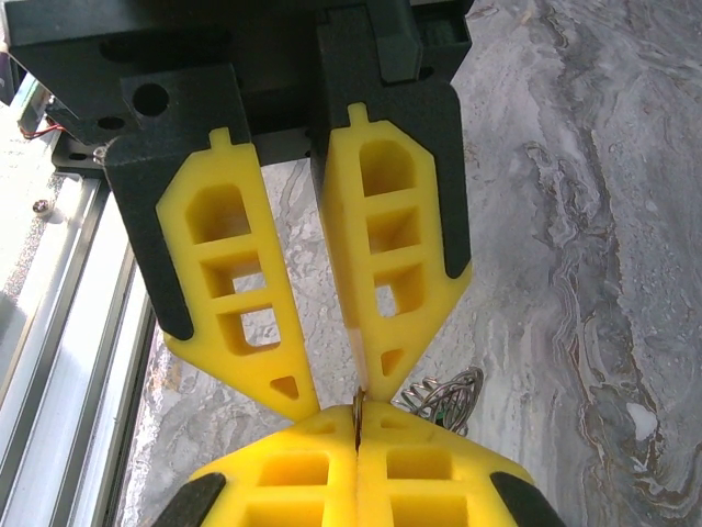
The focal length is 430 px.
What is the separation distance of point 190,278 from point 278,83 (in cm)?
4.7

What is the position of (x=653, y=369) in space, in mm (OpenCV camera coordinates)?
(194, 68, 274)

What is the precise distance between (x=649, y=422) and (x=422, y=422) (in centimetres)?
25.2

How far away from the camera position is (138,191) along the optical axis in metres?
0.08

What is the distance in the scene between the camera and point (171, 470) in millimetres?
213

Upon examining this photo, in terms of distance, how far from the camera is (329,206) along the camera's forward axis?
103 millimetres

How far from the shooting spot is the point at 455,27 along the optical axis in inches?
4.06

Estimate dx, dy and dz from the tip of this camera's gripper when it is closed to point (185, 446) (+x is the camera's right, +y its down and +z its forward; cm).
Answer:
(-8.7, 5.8, 12.6)

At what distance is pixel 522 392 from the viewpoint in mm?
256

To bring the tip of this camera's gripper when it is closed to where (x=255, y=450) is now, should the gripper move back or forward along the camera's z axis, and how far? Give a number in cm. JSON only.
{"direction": "back", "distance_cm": 2.2}

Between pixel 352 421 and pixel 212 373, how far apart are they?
0.03 metres

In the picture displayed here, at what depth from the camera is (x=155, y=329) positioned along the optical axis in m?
0.25

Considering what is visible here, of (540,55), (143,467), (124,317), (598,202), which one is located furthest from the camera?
(540,55)

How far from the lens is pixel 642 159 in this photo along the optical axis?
1.211 ft

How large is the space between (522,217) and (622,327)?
3.96 inches

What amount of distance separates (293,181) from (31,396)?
0.20 meters

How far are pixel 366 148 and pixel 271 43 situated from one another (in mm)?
27

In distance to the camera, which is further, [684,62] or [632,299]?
[684,62]

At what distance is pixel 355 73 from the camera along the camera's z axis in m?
0.08

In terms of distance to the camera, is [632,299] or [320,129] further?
[632,299]

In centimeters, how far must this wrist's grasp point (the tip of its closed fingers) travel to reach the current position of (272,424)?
15.2

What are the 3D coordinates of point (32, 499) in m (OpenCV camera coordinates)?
(-0.152, 0.111, 0.201)

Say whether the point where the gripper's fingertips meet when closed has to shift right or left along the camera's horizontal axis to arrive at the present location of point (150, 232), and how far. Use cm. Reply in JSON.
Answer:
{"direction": "left", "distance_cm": 3.8}

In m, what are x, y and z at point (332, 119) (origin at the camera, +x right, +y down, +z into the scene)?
(-0.004, -0.027, 0.080)

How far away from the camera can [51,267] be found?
25.6cm

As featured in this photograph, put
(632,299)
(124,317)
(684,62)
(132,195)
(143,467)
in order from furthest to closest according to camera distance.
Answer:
(684,62)
(632,299)
(124,317)
(143,467)
(132,195)
